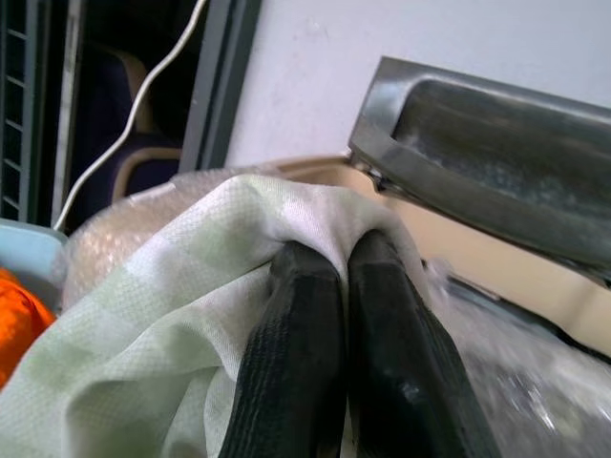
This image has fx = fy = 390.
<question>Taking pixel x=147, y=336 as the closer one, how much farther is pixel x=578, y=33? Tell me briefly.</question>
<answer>Pixel x=578, y=33 is farther by 42.0 cm.</answer>
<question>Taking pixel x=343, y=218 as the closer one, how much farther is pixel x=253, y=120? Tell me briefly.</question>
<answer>Pixel x=253, y=120 is farther by 75.3 cm.</answer>
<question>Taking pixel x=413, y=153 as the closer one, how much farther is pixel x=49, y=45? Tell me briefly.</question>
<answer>Pixel x=49, y=45 is farther by 48.2 cm.</answer>
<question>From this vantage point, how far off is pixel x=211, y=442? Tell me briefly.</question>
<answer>Roughly 8.0 cm from the viewpoint.</answer>
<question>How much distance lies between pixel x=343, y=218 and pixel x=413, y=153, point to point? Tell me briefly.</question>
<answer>Straight line: 49.4 cm.</answer>
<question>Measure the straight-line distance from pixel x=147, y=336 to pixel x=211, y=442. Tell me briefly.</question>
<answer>Close to 2.6 cm.</answer>
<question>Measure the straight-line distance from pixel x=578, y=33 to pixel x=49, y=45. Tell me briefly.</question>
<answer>They're about 118.5 cm apart.</answer>
